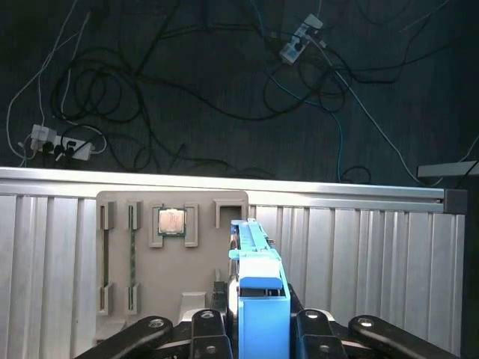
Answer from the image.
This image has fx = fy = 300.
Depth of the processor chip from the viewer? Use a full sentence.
From where the picture was taken, the processor chip is about 40 cm away.
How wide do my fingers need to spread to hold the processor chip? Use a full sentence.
The span of the processor chip from edge to edge is 3 cm.
